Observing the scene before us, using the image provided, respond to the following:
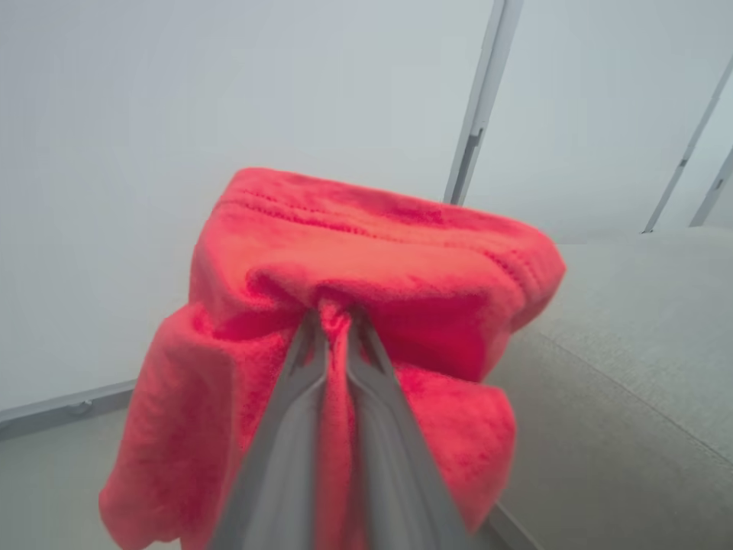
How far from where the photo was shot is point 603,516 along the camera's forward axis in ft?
1.174

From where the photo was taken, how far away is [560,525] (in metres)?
0.394

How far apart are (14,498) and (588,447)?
739 mm

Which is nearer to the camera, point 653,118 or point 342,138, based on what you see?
point 342,138

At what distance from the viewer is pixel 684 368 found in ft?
1.221

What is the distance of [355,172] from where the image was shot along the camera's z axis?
665mm

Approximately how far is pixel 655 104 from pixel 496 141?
609mm

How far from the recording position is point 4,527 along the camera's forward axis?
42.3cm

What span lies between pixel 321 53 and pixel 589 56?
661 mm

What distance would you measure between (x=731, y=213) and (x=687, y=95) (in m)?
0.408

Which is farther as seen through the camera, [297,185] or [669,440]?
[669,440]

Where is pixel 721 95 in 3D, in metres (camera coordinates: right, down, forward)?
(1.136, -0.577, 1.212)

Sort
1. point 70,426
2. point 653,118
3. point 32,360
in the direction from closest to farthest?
point 32,360, point 70,426, point 653,118

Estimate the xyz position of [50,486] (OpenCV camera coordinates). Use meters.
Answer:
(-0.461, 0.310, 0.484)

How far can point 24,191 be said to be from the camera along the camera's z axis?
0.406m

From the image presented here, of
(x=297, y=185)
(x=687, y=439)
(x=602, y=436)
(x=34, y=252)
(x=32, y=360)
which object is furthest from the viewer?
(x=32, y=360)

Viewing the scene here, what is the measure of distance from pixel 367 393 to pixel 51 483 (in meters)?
0.684

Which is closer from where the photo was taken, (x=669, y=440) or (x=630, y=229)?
(x=669, y=440)

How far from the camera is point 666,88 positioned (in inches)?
41.90

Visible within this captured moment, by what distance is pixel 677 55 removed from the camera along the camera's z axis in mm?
1012

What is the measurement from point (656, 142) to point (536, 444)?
1197 millimetres

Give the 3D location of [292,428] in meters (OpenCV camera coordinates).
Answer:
(-0.013, 0.027, 0.063)

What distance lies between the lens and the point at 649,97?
1041 mm
